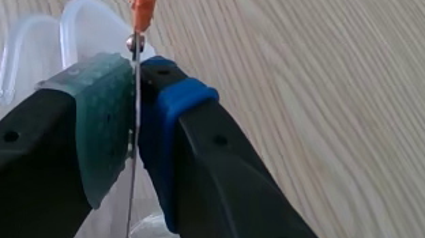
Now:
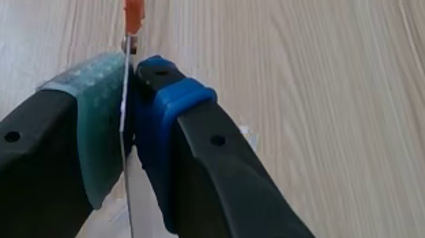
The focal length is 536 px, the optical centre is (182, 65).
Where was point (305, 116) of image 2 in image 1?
out of view
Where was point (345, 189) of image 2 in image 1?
[339, 46]
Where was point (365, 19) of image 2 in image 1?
out of view
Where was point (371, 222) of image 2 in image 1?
[386, 73]
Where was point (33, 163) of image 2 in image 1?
on the gripper
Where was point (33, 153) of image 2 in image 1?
on the gripper
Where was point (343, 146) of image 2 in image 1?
out of view
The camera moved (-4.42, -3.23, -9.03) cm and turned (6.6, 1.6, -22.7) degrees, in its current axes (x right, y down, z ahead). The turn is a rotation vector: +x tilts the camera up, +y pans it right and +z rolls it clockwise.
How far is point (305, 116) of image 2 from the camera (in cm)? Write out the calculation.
Same point in image 1: out of view, so can't triangulate
Estimated depth ≈ 35.8 cm
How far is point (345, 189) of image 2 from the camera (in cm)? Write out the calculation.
Same point in image 1: (339, 46)
Lens distortion: small
Without the rotation = (339, 46) rotated by (-6.6, -1.6, 22.7) degrees = (308, 166)
Shift in x = 308 - 345 = -37 px
Pixels from centre = 308 - 182 = 126 px
Depth = (focal length · move right - pixels from centre · move ahead) / shift = (536 · (-4.42) - 126 · (-9.03)) / (-37) = (-2369.12 - (-1137.78)) / (-37) = -1231.34 / (-37) = 33.3 cm
